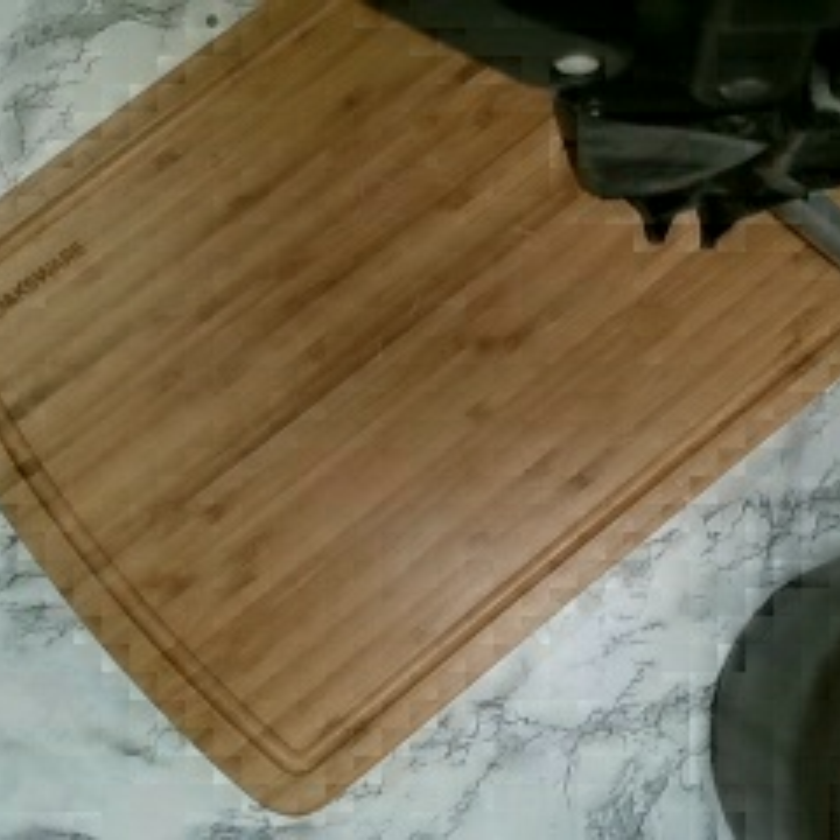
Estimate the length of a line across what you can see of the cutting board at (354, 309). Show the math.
True span ≈ 29.7 cm
Endpoints: (164, 80), (583, 583)
Span in pixels = √((583 - 164)² + (583 - 80)²) = 655 px
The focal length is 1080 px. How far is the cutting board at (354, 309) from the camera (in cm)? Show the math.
Depth = focal length · true span / span in pixels = 1080 · 29.7 / 655 = 49.0 cm
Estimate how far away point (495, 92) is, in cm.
49.1
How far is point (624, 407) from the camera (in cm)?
47.1
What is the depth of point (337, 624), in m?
0.458
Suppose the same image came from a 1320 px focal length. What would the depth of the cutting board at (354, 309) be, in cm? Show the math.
Depth = focal length · true span / span in pixels = 1320 · 29.7 / 655 = 59.9 cm
